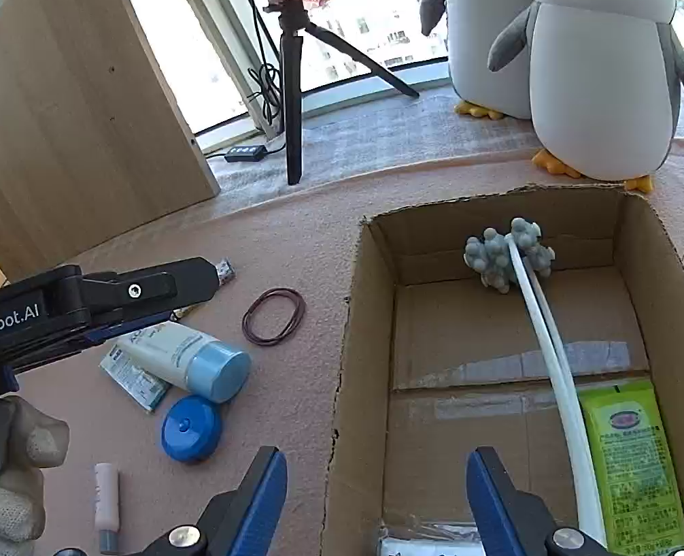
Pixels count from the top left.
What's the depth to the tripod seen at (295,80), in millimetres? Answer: 399mm
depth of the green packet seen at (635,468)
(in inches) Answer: 5.8in
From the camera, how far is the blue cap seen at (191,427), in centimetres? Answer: 26.4cm
